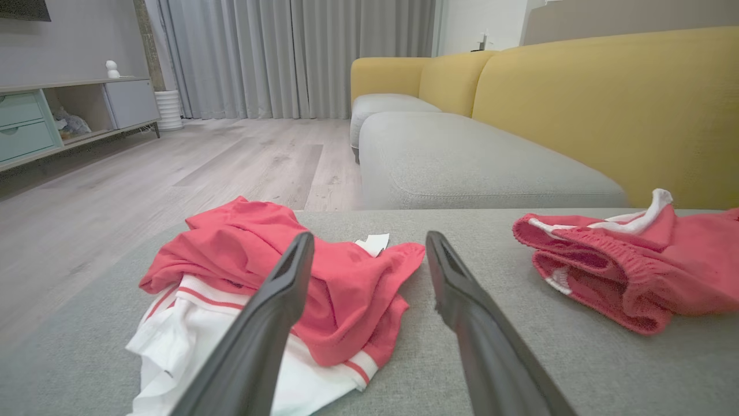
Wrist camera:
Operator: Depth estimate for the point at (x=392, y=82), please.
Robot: Approx. 2.66 meters.
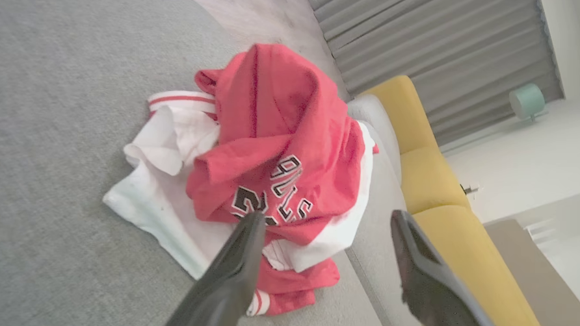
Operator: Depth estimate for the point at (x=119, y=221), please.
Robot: Approx. 0.18 meters.
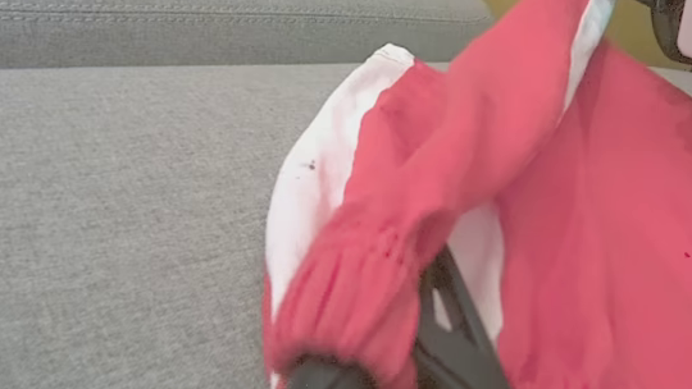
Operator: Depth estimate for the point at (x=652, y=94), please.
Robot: Approx. 0.25 meters.
